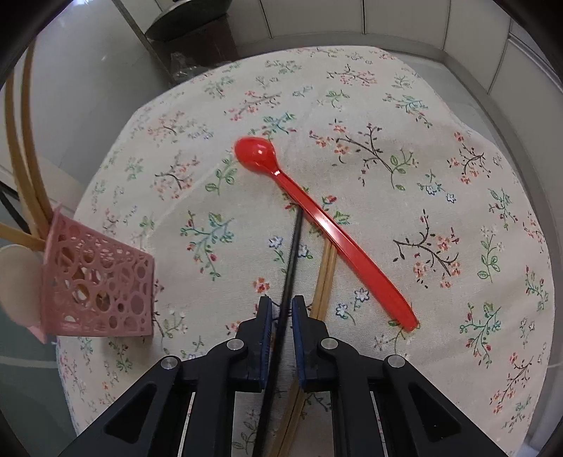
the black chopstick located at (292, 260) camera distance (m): 0.135
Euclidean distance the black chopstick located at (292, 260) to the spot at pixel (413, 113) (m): 0.170
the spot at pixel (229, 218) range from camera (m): 0.154
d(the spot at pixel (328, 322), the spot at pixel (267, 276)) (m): 0.048
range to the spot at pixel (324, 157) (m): 0.148
